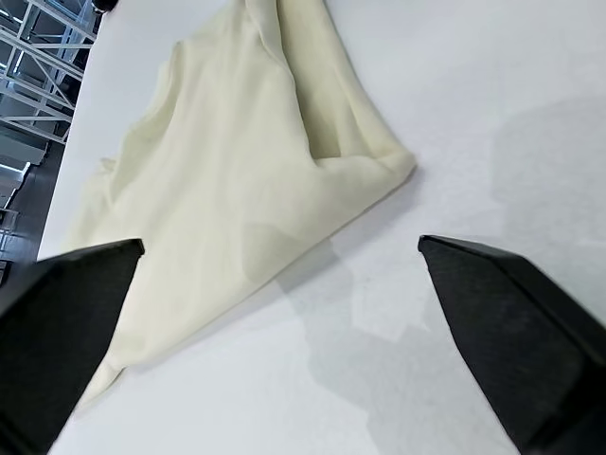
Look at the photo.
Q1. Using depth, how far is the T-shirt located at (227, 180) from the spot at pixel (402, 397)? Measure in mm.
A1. 168 millimeters or so.

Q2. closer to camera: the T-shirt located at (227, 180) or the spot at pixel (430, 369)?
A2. The closer one is the spot at pixel (430, 369).

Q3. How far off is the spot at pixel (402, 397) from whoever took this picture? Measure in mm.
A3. 117 millimeters or so.

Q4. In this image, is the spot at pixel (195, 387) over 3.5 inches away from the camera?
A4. Yes.

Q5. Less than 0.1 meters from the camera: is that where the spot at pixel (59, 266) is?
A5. Yes.

